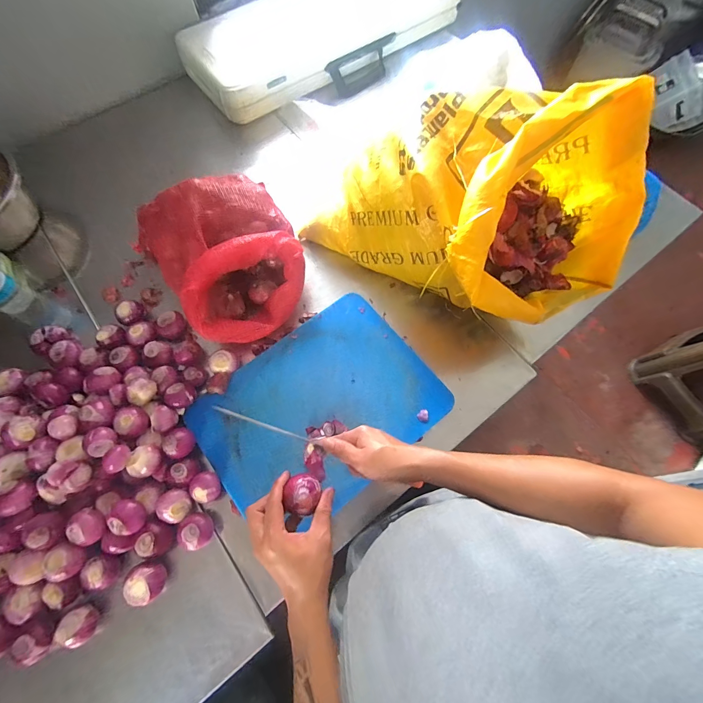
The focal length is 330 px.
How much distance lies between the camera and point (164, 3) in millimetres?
781

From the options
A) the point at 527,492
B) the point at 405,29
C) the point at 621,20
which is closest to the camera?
the point at 527,492

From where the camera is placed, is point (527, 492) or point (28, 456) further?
point (28, 456)

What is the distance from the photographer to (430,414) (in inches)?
22.88

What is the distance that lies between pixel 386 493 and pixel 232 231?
59.2 cm

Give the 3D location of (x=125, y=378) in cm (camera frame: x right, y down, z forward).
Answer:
(-39.2, 4.8, 58.2)

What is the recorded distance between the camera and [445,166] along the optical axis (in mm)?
509

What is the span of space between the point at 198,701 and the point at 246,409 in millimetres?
408

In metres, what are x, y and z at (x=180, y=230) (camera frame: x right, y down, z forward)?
(-0.312, -0.220, 0.612)

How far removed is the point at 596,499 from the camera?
0.338 m

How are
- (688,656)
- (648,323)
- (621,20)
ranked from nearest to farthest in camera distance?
(688,656) → (648,323) → (621,20)

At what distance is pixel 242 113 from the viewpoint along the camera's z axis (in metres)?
0.806

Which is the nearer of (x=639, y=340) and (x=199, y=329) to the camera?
(x=199, y=329)

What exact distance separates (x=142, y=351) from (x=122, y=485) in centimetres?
22.6

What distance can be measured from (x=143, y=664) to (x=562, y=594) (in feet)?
1.945

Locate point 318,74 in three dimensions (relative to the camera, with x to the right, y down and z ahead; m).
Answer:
(-0.084, -0.704, 0.851)

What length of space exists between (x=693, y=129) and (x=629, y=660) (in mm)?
2703

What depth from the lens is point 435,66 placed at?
744mm

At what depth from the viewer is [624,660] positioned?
0.156 meters

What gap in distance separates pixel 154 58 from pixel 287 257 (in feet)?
2.270

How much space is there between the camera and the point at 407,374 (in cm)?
60.6

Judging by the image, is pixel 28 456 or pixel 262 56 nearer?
pixel 28 456

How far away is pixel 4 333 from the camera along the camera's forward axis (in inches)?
30.32
